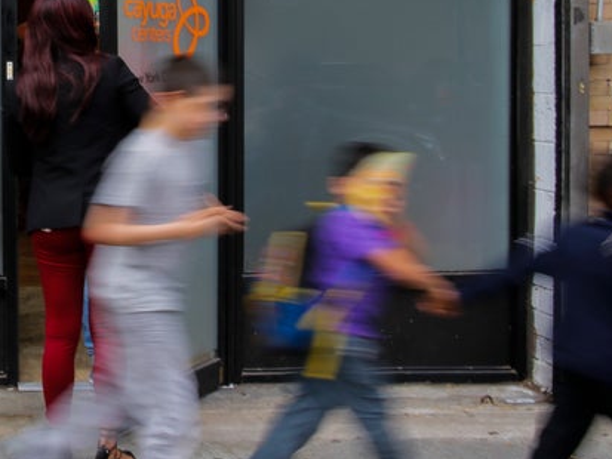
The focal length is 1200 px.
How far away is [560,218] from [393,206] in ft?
6.91

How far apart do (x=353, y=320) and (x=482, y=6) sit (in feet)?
8.58

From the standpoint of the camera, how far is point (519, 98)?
6.04m

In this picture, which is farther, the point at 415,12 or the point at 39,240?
the point at 415,12

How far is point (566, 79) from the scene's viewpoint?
5737mm

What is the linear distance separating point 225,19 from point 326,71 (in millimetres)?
573

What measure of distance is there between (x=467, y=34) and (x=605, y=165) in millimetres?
2394

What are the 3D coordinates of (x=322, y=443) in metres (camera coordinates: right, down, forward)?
(0.07, 0.91, 5.13)

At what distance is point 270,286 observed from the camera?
13.2 feet

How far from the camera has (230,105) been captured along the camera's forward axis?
579 cm

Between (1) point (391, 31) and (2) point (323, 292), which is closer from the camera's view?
(2) point (323, 292)

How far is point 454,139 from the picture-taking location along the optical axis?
6089 mm

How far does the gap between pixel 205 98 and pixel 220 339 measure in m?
2.44

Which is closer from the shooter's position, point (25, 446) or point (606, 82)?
point (25, 446)

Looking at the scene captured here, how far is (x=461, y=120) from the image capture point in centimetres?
608

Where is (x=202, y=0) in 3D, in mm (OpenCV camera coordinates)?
(-490, -1082, 5646)

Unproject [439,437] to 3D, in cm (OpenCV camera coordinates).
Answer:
(58, 91, 532)

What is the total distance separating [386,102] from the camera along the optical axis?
19.7 feet

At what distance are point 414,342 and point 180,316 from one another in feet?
8.37

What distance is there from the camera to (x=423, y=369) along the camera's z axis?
240 inches

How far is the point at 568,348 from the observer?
147 inches
